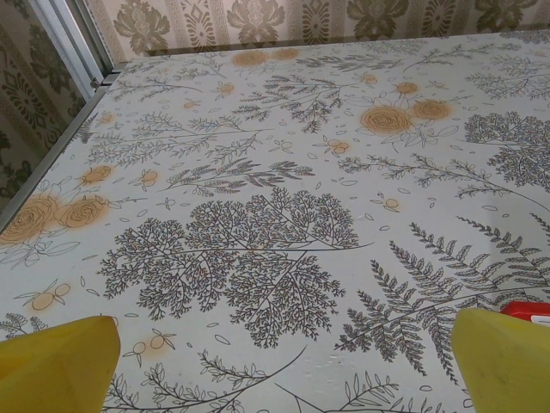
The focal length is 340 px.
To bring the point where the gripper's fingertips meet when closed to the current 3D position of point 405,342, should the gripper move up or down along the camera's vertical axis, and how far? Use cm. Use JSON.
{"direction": "down", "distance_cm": 3.0}

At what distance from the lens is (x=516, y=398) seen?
0.230 ft

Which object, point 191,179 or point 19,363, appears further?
point 191,179

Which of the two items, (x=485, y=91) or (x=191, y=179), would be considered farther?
(x=485, y=91)

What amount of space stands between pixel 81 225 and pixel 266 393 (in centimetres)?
16.7

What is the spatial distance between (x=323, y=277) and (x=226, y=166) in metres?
0.118

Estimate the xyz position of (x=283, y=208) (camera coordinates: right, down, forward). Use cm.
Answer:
(0.3, 0.1, 22.1)

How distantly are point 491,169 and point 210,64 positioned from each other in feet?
0.985

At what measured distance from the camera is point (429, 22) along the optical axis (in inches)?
15.37

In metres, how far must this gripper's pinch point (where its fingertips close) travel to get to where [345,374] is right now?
0.076

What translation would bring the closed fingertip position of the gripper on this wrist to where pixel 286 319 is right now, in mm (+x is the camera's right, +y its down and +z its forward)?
(3, 23, 77)

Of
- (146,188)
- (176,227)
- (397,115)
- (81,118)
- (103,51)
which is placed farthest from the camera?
(103,51)

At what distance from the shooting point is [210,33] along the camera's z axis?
41.2 centimetres

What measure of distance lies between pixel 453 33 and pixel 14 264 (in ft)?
1.598

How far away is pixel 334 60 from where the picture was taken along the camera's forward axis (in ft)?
1.163

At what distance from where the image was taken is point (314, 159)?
251 millimetres

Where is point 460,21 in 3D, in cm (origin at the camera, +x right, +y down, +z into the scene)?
(21.3, -21.7, 38.8)

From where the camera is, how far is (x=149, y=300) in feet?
0.606

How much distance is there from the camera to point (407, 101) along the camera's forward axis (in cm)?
29.2

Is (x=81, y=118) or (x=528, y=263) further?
(x=81, y=118)

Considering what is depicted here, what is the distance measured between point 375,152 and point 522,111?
0.431 feet

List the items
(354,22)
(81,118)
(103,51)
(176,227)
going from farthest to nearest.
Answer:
1. (103,51)
2. (354,22)
3. (81,118)
4. (176,227)

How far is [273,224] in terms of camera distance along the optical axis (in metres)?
0.213

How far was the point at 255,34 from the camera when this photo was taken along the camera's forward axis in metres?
0.411

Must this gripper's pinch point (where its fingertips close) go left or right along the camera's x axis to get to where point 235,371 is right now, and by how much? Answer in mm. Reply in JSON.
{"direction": "left", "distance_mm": 22}

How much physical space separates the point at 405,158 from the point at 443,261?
0.088 m

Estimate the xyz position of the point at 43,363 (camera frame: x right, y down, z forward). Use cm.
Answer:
(-4.8, 3.2, 6.8)
